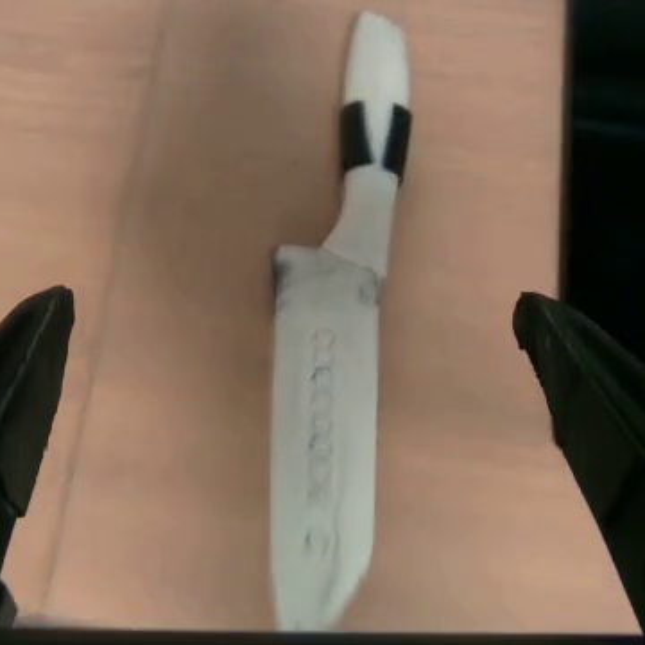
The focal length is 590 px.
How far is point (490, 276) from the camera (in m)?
0.273
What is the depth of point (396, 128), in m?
0.274
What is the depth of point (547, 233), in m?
0.277
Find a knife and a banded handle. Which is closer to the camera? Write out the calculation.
Knife: at (321, 430), depth ≈ 24.6 cm
Banded handle: at (377, 108), depth ≈ 27.4 cm
Compare the depths: 24.6 < 27.4
Answer: knife
